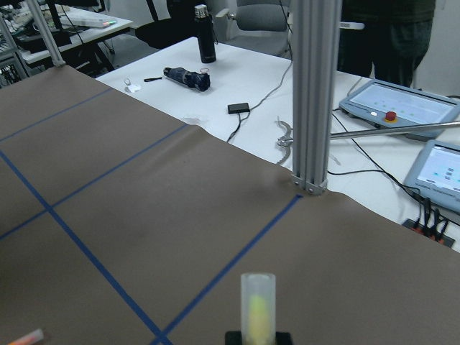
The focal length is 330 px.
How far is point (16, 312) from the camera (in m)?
0.53
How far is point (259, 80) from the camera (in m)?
1.29
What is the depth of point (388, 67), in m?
1.39
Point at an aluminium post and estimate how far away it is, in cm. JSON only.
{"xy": [317, 17], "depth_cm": 45.6}
